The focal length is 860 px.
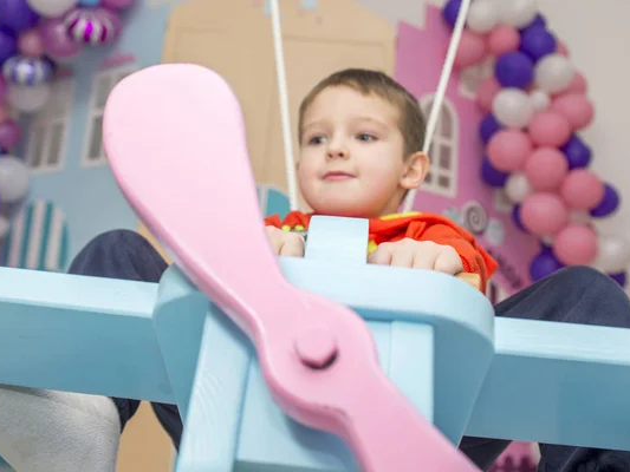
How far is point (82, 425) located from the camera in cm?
55

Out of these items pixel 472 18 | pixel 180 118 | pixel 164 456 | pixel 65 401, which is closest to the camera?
pixel 180 118

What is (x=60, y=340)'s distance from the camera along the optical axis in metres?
0.45

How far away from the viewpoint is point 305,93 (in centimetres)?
150

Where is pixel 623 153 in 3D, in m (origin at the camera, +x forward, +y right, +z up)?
(1.60, 0.57, 0.15)

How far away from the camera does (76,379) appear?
488 millimetres

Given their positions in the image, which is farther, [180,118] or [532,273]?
[532,273]

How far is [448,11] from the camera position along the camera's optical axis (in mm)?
1607

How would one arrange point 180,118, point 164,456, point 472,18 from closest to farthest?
point 180,118 → point 164,456 → point 472,18

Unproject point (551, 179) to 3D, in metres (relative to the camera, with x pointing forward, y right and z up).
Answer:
(1.42, 0.39, 0.09)

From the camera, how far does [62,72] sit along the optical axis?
5.33ft

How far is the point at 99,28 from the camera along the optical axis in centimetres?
151

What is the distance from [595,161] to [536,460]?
22.7 inches

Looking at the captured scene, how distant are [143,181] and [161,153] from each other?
0.02 metres

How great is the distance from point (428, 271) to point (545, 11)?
1467 millimetres

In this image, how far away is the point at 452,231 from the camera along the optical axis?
74 centimetres

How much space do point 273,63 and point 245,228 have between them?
3.99ft

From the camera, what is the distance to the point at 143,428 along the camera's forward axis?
1.32 metres

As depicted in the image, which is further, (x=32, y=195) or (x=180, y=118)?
(x=32, y=195)

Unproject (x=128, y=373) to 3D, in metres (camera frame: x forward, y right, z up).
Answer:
(0.48, -0.10, -0.08)

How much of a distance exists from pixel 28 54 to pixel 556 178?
0.93 meters

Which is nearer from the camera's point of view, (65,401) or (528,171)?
(65,401)

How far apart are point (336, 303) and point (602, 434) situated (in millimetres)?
201
